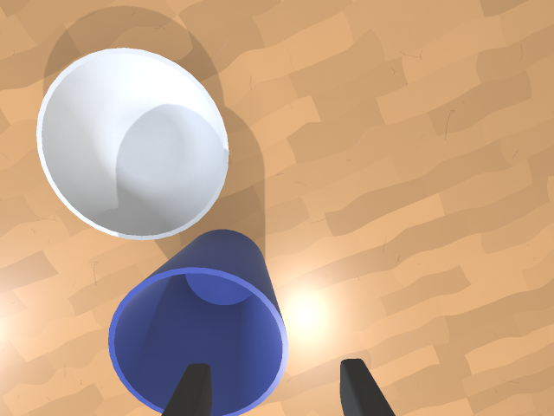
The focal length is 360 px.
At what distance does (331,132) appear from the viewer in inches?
9.67

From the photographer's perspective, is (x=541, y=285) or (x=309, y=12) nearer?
(x=309, y=12)

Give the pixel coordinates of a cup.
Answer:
[202,326]

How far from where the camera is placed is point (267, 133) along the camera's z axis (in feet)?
0.805

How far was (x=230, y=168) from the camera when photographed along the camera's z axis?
252 mm

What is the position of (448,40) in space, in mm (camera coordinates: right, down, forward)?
(111, -108, 231)

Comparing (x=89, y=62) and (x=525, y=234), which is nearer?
(x=89, y=62)

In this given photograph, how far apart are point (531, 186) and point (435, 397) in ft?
0.621

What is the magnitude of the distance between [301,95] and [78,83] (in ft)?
0.451

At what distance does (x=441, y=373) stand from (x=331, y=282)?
0.128 meters

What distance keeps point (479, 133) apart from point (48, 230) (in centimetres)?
31.5

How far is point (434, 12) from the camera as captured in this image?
22.7 centimetres

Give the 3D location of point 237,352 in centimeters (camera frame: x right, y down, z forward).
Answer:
(-2.5, 9.2, 22.9)

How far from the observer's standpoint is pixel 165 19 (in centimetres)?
22.6

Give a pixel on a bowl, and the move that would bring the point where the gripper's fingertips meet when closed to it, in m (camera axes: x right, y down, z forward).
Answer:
[132, 144], offset (-0.097, -0.093, 0.139)

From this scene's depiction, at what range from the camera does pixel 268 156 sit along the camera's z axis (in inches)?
9.83

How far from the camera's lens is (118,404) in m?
0.304

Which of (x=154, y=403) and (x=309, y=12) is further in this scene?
(x=309, y=12)

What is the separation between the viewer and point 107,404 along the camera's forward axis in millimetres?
304
